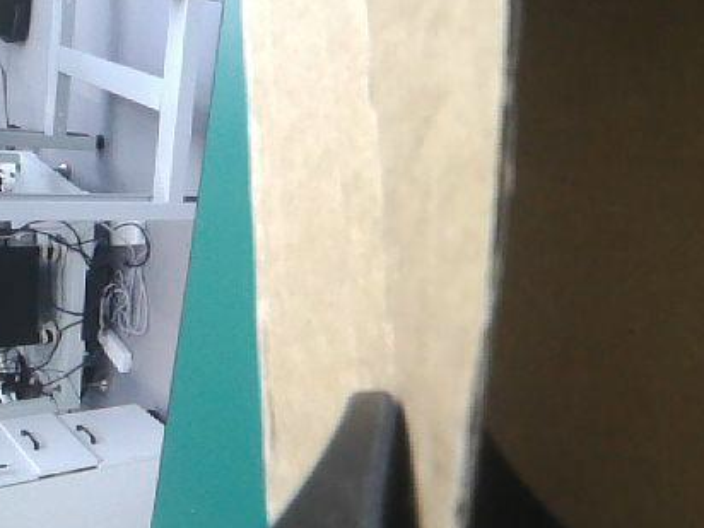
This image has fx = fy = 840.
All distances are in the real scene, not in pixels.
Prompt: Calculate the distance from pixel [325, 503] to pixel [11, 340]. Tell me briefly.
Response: It's about 190.6 centimetres.

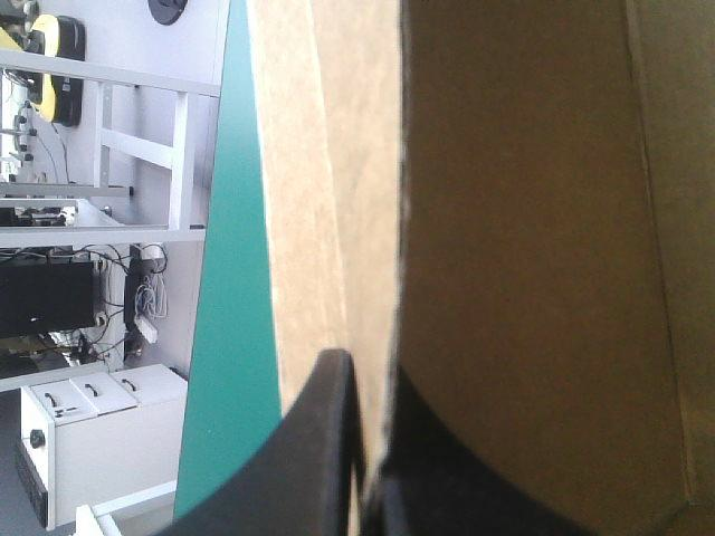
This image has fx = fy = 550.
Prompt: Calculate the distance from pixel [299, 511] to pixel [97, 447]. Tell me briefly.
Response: It's about 162.7 centimetres.

